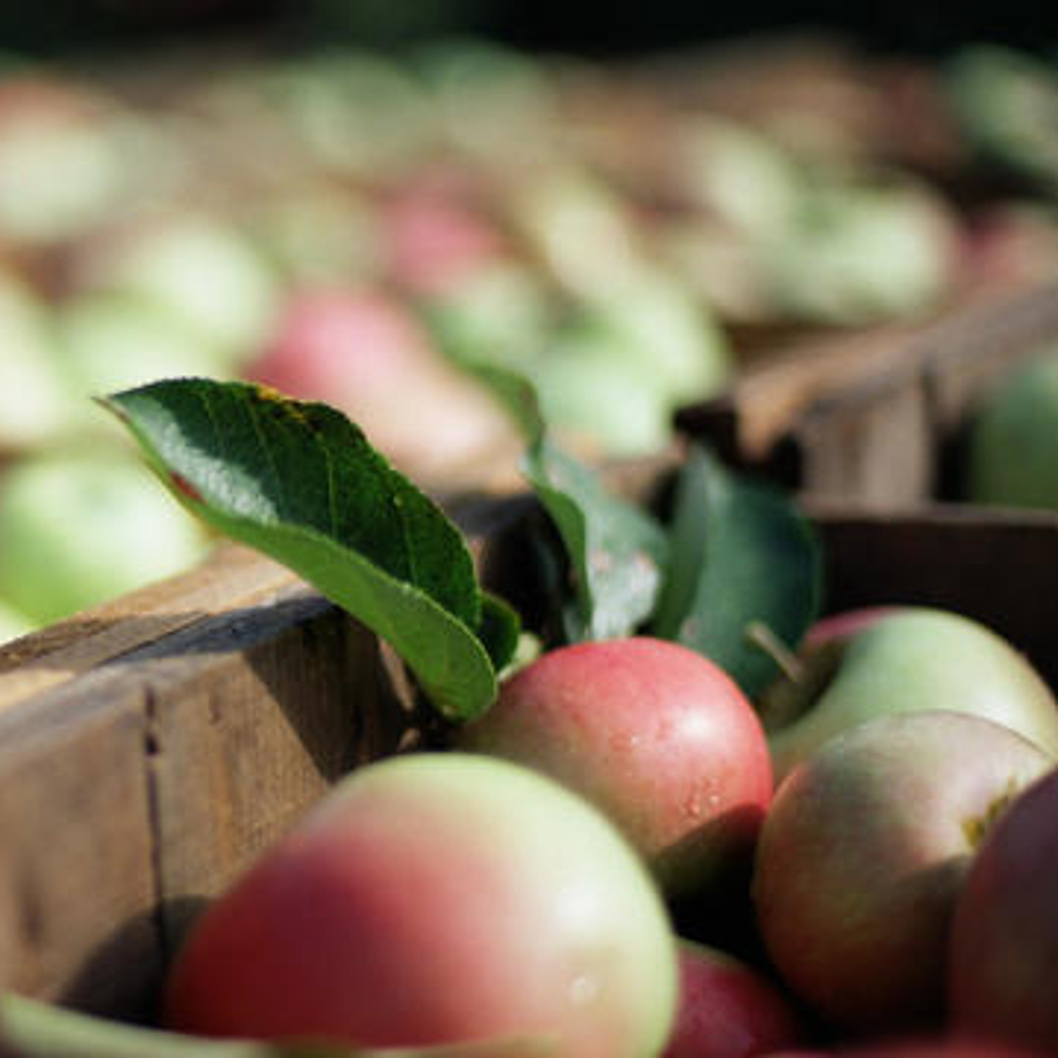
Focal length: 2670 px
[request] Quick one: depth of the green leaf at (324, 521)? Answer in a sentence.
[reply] It's 51.7 centimetres away.
